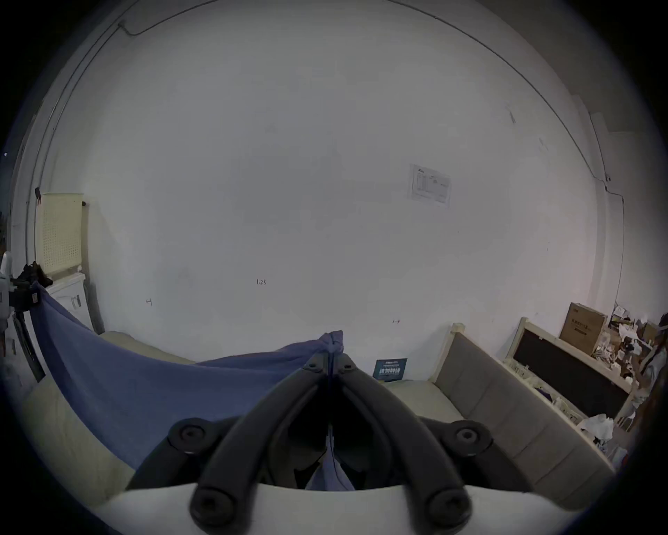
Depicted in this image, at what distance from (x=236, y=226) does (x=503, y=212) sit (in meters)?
1.379

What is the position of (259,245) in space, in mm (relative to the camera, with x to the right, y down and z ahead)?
(-289, -88, 732)

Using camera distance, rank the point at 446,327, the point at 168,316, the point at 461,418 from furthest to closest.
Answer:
the point at 446,327
the point at 168,316
the point at 461,418

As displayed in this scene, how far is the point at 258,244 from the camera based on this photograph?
0.731 m

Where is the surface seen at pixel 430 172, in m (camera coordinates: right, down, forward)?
(0.430, -0.426, 0.756)

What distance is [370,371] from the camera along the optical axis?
905 millimetres

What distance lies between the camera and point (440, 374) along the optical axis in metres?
0.838

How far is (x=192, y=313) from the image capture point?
745 mm

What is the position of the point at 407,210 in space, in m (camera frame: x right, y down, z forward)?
(0.310, -0.242, 0.777)

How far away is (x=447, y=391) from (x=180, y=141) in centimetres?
171.9

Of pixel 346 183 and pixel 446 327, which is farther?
pixel 446 327

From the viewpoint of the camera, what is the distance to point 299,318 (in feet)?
2.647

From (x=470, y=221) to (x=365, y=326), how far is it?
28.92 inches

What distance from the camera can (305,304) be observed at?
799 mm

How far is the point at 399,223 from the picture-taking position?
2.570 feet

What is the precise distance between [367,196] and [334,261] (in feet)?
0.956

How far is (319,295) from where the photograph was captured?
2.623 feet

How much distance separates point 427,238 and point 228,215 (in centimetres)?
84.0

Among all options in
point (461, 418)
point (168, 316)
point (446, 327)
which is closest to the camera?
point (461, 418)

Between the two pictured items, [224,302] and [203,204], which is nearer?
[203,204]

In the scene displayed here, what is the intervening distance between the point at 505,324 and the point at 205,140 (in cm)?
201.5

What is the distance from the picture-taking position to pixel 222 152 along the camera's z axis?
0.635m
